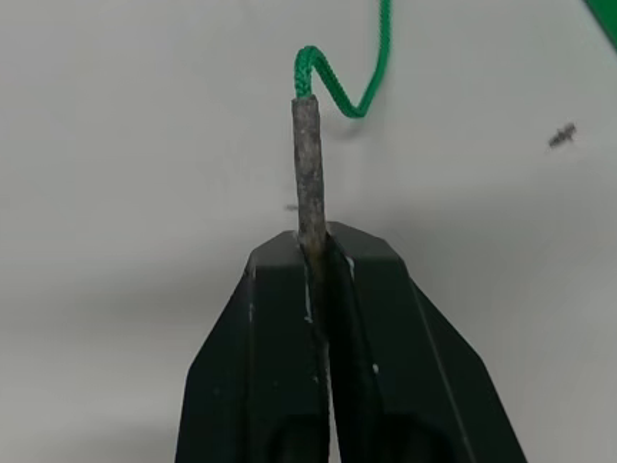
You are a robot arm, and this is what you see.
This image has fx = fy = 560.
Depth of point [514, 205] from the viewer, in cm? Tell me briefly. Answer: Point [514, 205] is at a depth of 12.9 cm.
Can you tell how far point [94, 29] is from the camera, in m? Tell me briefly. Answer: From the lens, point [94, 29] is about 0.131 m away.
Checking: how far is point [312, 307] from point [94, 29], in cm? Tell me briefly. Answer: The actual distance between point [312, 307] and point [94, 29] is close to 9.9 cm.
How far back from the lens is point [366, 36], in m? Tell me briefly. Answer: Looking through the camera, point [366, 36] is about 0.132 m away.
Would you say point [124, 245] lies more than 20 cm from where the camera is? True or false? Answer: false
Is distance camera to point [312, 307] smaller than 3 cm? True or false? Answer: false
